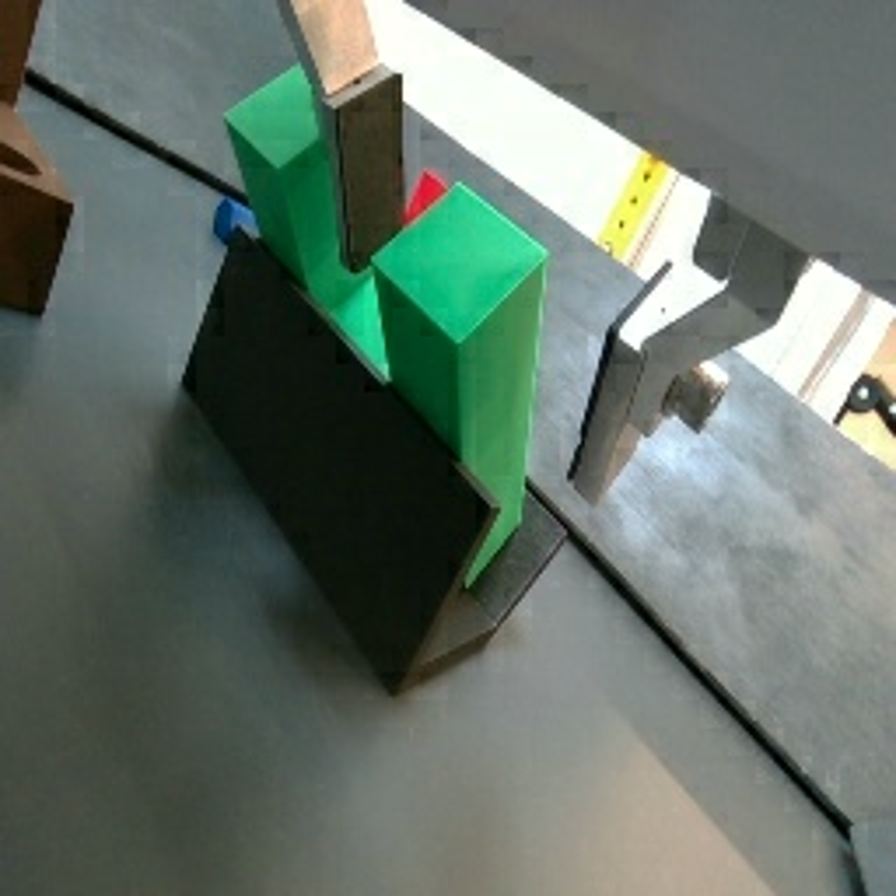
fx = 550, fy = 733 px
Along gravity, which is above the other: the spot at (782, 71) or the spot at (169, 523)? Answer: The spot at (782, 71).
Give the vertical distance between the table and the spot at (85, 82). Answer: 1.6 cm.
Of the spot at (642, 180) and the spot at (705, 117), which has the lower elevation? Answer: The spot at (705, 117).
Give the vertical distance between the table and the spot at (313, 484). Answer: 1.6 cm.
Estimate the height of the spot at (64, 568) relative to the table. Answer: 0.0 cm.
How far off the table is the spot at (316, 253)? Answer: 5.8 cm.
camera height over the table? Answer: 8.5 cm.
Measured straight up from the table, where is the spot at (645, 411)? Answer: 8.3 cm.
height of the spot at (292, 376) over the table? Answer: 3.1 cm.
